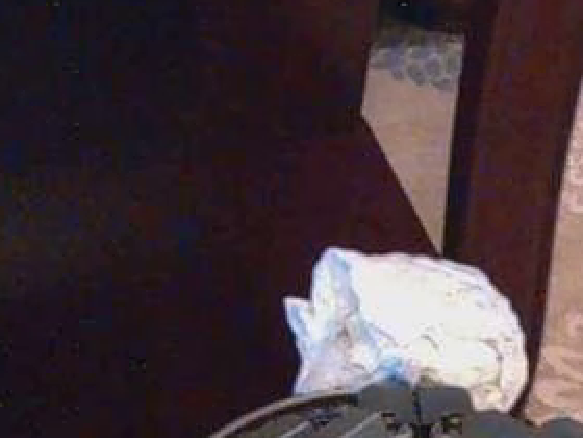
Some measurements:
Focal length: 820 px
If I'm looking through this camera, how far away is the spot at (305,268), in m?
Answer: 0.714 meters
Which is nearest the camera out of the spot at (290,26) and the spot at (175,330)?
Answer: the spot at (175,330)
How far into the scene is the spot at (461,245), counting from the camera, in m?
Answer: 0.503 meters
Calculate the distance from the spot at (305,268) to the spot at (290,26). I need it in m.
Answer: 0.233 meters
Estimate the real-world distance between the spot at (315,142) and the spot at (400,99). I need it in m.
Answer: 0.248 meters
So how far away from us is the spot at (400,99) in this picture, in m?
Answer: 1.052 meters
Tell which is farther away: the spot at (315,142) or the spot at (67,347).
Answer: the spot at (315,142)
